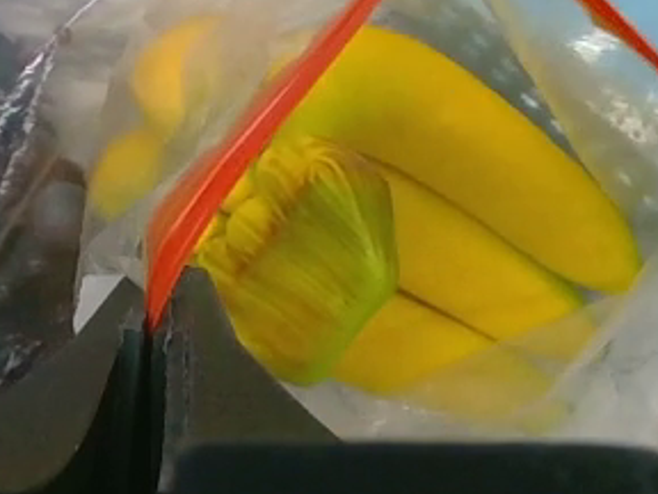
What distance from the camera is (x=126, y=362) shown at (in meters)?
0.10

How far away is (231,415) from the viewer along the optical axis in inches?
3.39

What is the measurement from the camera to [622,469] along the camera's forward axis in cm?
3.6

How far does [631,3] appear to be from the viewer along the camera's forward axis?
374mm

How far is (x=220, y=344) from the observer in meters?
0.11

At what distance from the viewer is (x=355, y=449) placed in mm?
35

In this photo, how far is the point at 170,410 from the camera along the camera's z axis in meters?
0.09

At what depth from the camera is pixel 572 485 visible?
3.5 centimetres
